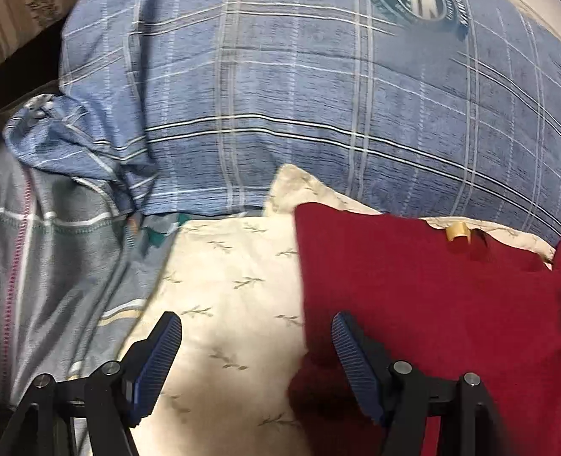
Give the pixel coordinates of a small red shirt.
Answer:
[430, 292]

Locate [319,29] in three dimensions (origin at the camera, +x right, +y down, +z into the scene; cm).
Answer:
(4.8, -22.0, 22.6)

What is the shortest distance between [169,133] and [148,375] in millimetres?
279

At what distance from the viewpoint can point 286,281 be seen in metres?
0.22

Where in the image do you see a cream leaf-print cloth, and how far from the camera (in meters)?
(227, 292), 0.205 meters

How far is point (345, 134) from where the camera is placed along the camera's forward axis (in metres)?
0.26

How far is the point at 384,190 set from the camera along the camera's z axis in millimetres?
282

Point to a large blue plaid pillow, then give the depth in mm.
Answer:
(311, 109), 256 mm

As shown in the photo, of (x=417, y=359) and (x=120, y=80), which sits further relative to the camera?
(x=120, y=80)

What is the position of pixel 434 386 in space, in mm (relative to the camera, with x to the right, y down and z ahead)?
(54, 52, 66)

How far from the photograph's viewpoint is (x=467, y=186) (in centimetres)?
26.5

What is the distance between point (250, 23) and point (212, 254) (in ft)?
0.86

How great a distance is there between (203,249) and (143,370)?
7.15 inches

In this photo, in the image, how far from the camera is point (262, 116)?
10.31 inches

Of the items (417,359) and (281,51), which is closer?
(417,359)

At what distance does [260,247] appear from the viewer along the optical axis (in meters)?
0.25

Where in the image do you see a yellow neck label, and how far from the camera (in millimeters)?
[455,230], 249 millimeters

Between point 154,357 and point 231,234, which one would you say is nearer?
point 154,357

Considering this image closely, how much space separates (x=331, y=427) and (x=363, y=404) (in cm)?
7.5

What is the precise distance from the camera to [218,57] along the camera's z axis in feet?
0.80

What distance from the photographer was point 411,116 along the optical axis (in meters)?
0.25
